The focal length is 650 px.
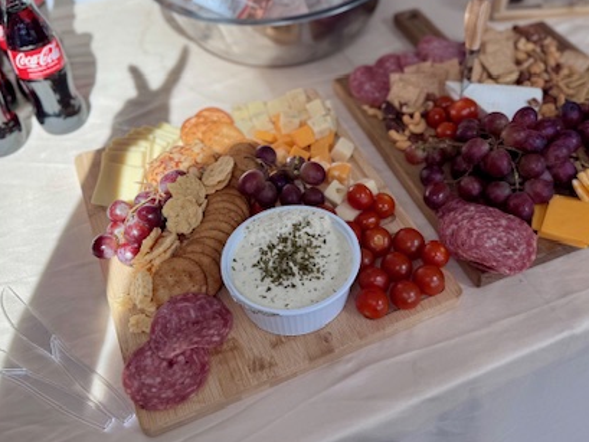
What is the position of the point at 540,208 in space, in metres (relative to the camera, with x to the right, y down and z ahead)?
(0.34, -0.02, 0.88)

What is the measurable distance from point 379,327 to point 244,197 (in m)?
0.26

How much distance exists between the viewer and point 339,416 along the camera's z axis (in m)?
0.73

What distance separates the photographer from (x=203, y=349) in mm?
764

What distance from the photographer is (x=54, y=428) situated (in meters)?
0.75

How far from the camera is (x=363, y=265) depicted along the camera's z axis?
32.7 inches

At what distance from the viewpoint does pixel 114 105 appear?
1.19m

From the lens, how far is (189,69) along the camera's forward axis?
1.24 m

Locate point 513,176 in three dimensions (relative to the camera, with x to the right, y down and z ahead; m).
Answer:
(0.31, -0.06, 0.88)

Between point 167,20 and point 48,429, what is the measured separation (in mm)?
889

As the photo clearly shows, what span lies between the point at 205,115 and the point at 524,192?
50cm

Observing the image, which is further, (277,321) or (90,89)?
(90,89)

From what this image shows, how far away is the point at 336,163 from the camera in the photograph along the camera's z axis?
3.19 feet

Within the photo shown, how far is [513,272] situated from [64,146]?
2.49 ft

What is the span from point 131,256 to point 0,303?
0.19m

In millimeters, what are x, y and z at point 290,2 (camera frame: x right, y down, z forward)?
(-8, -381, 1107)

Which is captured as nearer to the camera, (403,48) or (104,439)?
(104,439)

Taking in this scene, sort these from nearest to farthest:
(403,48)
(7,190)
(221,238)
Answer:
(221,238) < (7,190) < (403,48)

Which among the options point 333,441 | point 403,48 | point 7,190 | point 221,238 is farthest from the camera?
point 403,48

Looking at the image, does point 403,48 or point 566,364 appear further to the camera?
point 403,48

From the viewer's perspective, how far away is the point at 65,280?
0.91 meters

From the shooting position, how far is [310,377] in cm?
77

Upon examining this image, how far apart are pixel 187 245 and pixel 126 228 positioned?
0.29 ft
